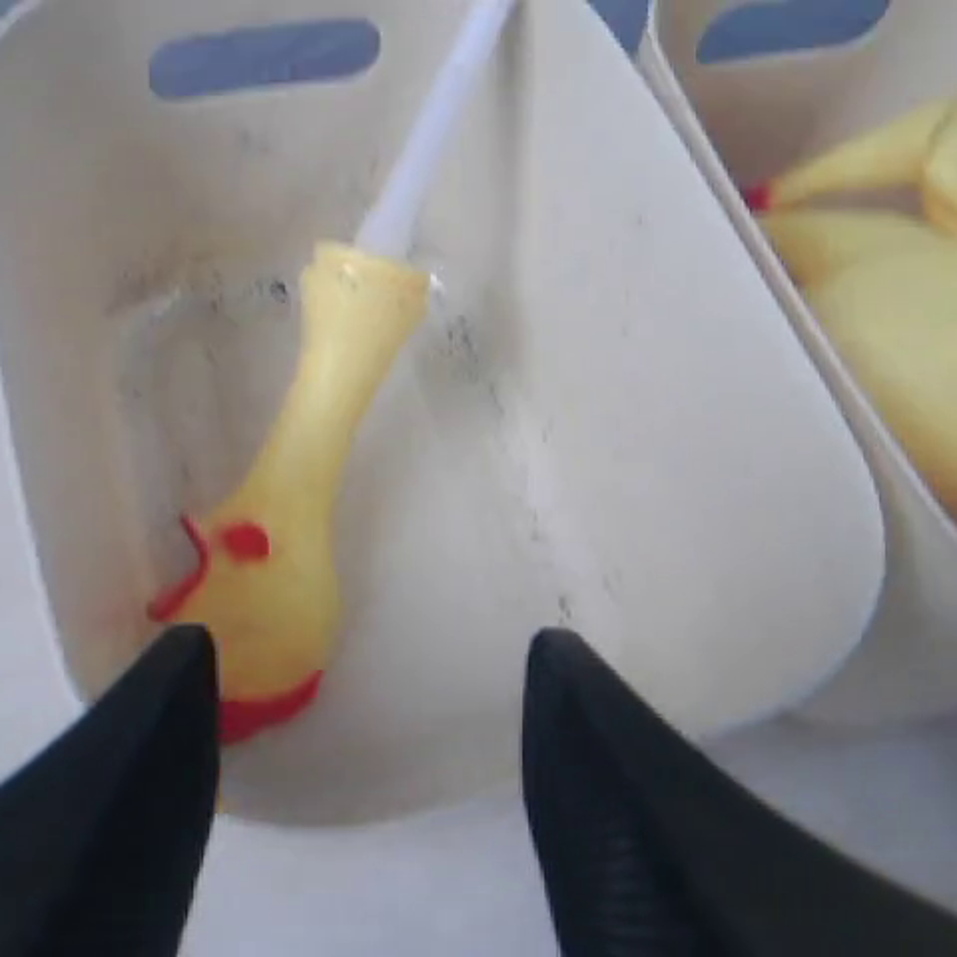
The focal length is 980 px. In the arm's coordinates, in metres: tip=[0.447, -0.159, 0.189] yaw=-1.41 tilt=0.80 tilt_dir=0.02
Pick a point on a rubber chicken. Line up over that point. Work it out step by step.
Rubber chicken: at (906, 298)
Spot straight below the gripper: (277, 810)
Error right in the picture ≈ 0.160 m
Error up in the picture ≈ 0.125 m
Picture right, in the arm's axes = (cos(yaw), sin(yaw)) = (cos(-1.41), sin(-1.41)) = (0.160, -0.987)
Picture up, in the arm's axes = (-sin(yaw), cos(yaw)) = (0.987, 0.160)
Move = error right × picture right + error up × picture up = 0.160 × (0.160, -0.987) + 0.125 × (0.987, 0.160) = (0.149, -0.138) m
Target = tip + move = (0.447, -0.159) + (0.149, -0.138) = (0.596, -0.297) m
Distance to move = √(0.149² + (-0.138)²) = 0.203 m
Lined up before moving (within 0.02 m)? 0.203 ≥ 0.02, so no
